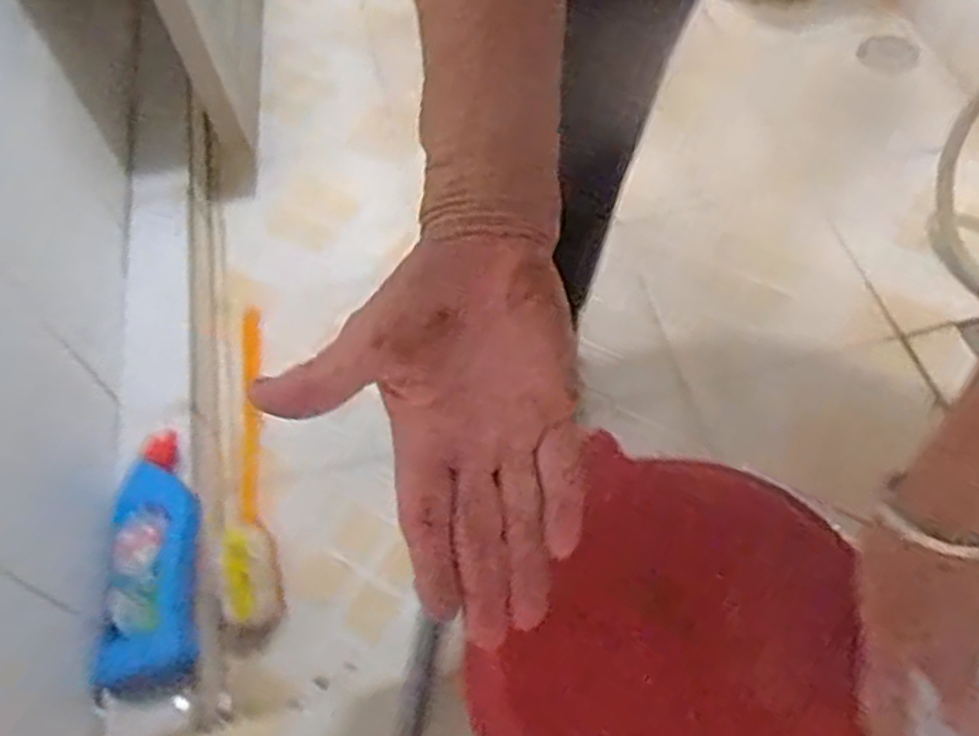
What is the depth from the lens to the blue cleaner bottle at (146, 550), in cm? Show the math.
Opposite edges: (171, 430), (136, 701)
Real size across the view ≈ 25.8 cm
Size in pixels = √((171 - 136)² + (701 - 430)²) = 273 px
Focal length ≈ 830 px
Depth = focal length · real size / size in pixels = 830 · 25.8 / 273 = 78.4 cm
